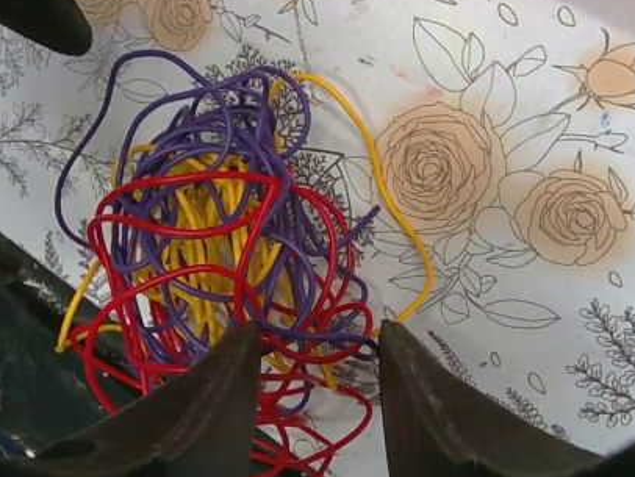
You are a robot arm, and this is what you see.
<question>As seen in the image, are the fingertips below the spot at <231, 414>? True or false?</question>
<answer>False.</answer>
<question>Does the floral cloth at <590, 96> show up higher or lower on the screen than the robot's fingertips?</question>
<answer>Higher.</answer>
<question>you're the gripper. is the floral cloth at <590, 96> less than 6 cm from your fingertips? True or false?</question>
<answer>False.</answer>
